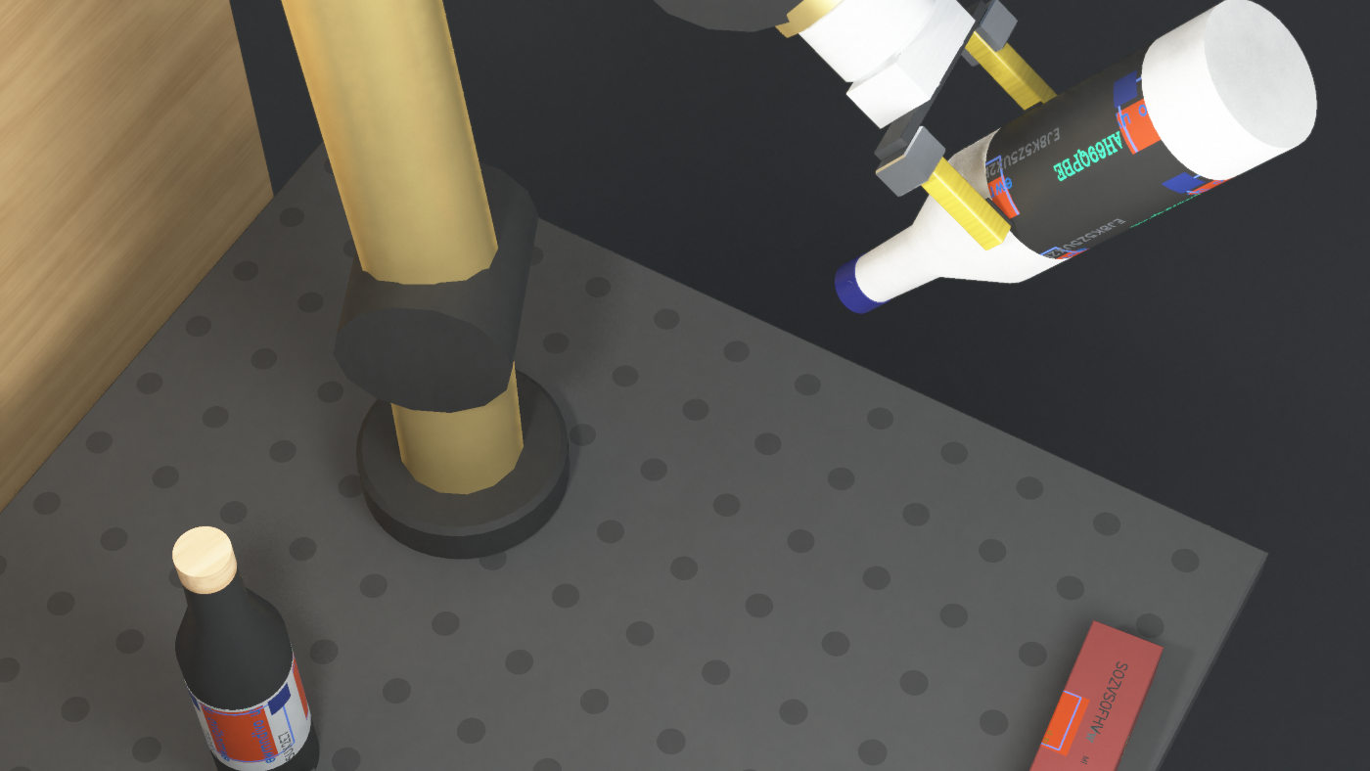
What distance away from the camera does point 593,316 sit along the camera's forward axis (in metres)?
1.635

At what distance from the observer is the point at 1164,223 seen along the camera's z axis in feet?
8.686

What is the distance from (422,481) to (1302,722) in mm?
1108

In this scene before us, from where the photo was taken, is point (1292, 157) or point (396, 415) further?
point (1292, 157)

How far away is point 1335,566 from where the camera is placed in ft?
7.889

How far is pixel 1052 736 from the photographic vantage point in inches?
55.77

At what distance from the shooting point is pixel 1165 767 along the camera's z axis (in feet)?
7.495

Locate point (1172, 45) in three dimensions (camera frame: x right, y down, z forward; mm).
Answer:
(229, -160, 1168)

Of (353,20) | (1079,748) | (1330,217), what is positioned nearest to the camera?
(353,20)

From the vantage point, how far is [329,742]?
146.0 centimetres

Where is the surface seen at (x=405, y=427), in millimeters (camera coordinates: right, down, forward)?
(-165, 25, 1475)

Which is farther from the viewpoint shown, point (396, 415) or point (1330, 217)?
point (1330, 217)

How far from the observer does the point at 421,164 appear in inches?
49.93

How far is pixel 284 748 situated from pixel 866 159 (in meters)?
1.443

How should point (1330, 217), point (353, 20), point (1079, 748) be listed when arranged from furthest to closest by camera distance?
point (1330, 217) → point (1079, 748) → point (353, 20)

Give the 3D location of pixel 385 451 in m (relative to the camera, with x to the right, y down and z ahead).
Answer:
(-0.185, 0.041, 1.534)

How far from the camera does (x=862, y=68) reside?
123.0cm

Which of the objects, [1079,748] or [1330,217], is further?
[1330,217]

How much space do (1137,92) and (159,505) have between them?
69.4cm

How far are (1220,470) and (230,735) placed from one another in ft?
4.441

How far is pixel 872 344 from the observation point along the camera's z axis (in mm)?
2560

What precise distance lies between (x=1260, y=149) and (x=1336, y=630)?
1304 millimetres

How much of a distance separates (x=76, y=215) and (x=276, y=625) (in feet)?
1.440
